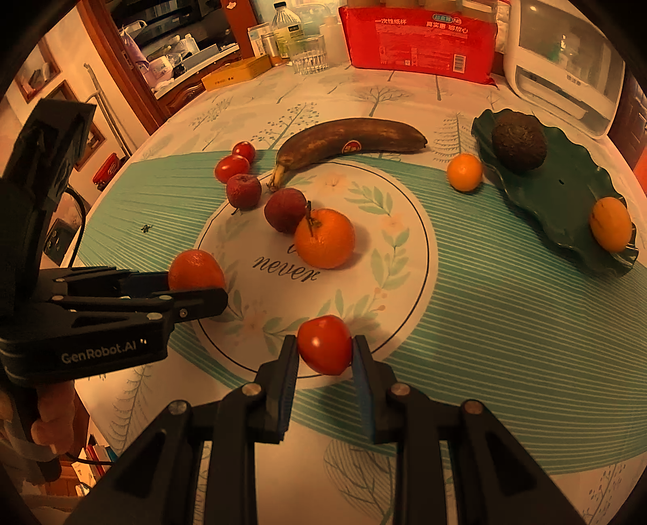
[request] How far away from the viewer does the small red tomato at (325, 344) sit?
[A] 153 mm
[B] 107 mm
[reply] B
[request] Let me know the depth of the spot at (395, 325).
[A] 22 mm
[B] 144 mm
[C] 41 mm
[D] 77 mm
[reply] B
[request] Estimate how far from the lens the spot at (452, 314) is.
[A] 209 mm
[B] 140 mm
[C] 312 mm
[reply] B
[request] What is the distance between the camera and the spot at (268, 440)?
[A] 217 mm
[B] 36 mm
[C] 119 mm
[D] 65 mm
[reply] D
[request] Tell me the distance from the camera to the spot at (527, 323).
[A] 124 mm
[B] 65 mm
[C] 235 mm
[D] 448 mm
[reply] A
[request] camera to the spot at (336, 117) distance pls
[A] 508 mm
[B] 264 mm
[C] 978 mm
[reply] B
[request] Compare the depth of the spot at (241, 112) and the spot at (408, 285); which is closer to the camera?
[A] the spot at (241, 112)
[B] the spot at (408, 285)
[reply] B
